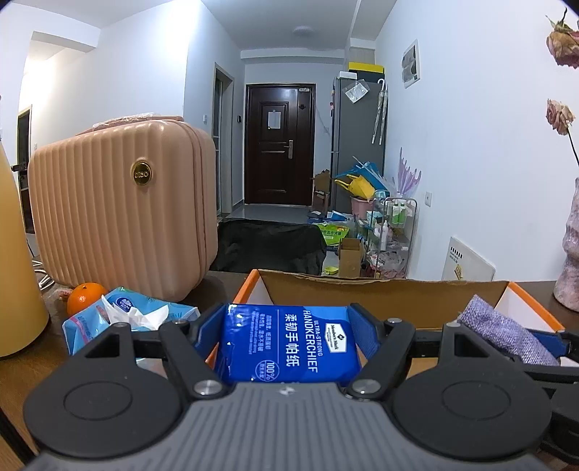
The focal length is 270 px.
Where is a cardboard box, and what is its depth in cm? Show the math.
Pixel: (350, 252)
Opposite edges: (339, 258), (362, 258)
Size in pixels = 362 - 339 = 23 px
Real size ~ 17.5 cm
Distance = focal length * real size / size in pixels = 270 * 17.5 / 23 = 205.4 cm
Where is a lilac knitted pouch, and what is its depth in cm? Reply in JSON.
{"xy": [497, 329], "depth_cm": 12.6}
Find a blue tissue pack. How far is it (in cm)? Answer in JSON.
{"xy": [268, 344], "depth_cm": 11.3}
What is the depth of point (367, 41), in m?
2.661
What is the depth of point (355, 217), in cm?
255.3
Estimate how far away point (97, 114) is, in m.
2.187
